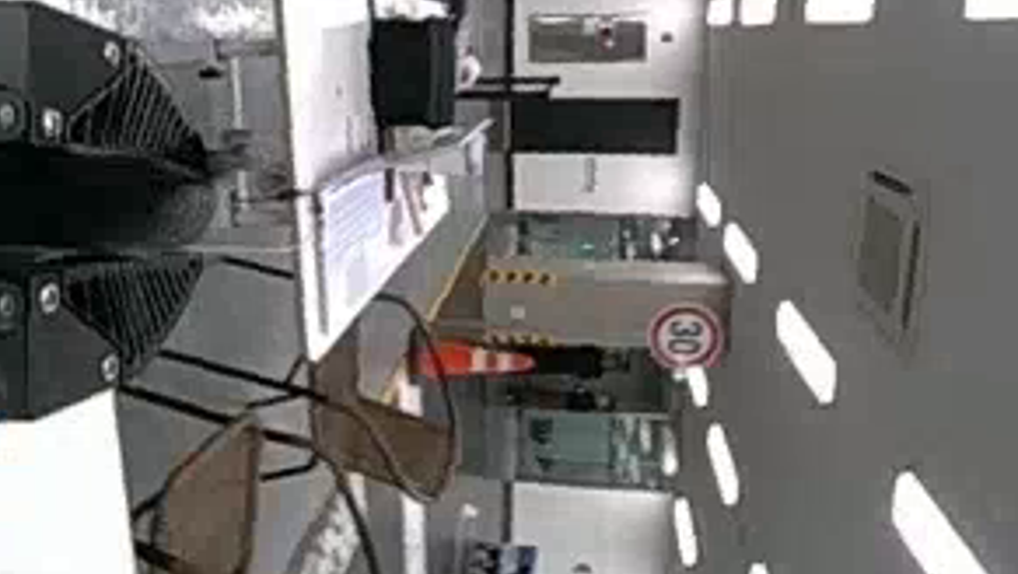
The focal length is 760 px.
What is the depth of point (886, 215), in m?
3.89
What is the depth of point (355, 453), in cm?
211.1
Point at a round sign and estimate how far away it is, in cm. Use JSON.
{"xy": [683, 337], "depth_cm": 510.6}
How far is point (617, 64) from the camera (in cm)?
902.3
